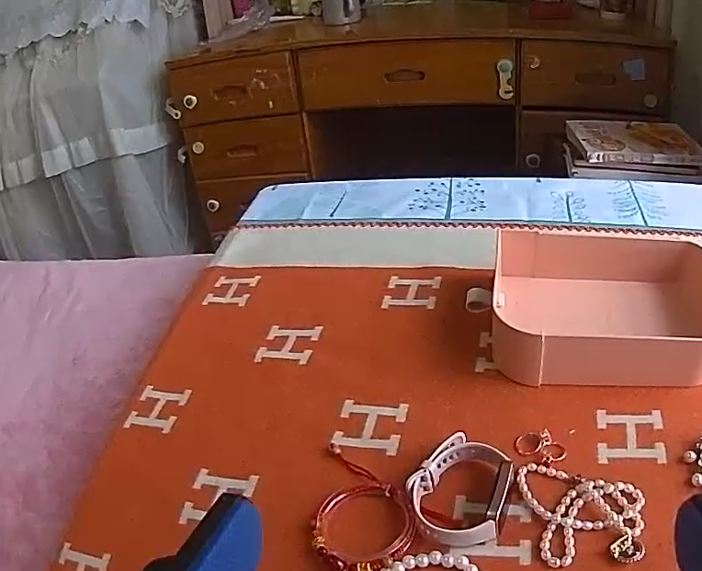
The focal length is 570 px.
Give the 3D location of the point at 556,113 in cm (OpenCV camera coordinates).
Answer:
(43.5, -38.7, 114.3)

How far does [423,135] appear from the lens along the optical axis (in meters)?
1.423

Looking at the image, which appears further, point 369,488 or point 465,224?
point 465,224

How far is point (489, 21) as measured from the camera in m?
1.163

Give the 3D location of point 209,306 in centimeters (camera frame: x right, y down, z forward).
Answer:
(-13.3, 1.8, 51.4)

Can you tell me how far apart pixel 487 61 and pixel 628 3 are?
0.421 m

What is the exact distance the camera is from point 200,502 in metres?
0.341

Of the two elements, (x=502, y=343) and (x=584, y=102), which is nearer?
(x=502, y=343)

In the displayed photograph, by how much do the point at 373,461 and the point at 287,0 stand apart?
59.34 inches

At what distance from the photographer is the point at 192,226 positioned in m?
1.626

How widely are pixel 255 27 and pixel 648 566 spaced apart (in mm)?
1531

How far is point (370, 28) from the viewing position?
1217mm

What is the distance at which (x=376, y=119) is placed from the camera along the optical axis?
1.469 meters

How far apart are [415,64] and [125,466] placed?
40.82 inches

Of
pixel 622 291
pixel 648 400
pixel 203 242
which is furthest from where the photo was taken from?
pixel 203 242

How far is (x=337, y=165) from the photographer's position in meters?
1.470

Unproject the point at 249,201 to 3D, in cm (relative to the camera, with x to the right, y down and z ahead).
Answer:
(-27.1, -21.9, 146.4)

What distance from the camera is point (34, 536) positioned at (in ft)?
1.579

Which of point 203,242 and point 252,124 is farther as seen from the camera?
point 203,242

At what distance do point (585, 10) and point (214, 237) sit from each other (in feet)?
3.819

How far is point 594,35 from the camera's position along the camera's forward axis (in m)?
1.026

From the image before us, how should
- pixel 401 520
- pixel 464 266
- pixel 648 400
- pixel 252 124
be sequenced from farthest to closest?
pixel 252 124
pixel 464 266
pixel 648 400
pixel 401 520

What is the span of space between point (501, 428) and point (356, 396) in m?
0.105
